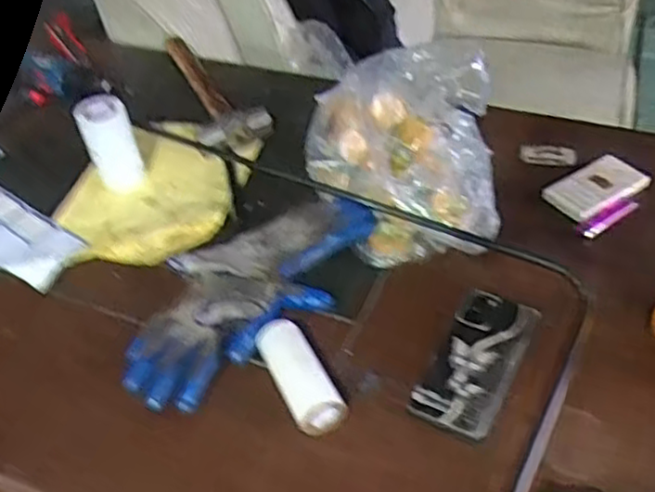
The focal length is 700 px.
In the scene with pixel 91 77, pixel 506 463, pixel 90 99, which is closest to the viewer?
pixel 506 463

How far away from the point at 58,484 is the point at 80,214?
1.163 feet

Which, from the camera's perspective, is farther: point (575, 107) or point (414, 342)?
point (575, 107)

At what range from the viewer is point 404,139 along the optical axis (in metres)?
0.877

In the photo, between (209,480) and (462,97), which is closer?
(209,480)

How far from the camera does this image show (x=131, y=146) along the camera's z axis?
866 mm

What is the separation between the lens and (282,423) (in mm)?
604

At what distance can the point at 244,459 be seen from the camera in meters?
0.588

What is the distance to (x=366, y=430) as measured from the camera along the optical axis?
59.7cm

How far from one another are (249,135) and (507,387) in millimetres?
482

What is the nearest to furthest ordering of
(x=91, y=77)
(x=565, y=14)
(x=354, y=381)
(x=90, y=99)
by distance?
(x=354, y=381) → (x=90, y=99) → (x=91, y=77) → (x=565, y=14)

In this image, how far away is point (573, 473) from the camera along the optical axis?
56.2 centimetres

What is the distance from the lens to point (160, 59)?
1.159 meters

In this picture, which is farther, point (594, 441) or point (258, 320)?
point (258, 320)

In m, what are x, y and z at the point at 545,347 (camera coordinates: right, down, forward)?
(0.201, 0.094, 0.643)

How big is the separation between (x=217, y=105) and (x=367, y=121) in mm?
229

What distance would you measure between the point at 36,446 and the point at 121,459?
0.277 ft

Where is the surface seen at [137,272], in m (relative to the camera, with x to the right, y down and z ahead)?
(-0.210, 0.029, 0.773)

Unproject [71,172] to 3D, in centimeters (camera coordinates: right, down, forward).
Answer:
(-32.8, -9.5, 89.3)

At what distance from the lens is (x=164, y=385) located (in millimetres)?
634

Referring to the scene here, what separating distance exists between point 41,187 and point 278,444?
492 mm

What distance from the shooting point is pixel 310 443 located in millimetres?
593

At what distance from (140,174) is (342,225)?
28.7 cm
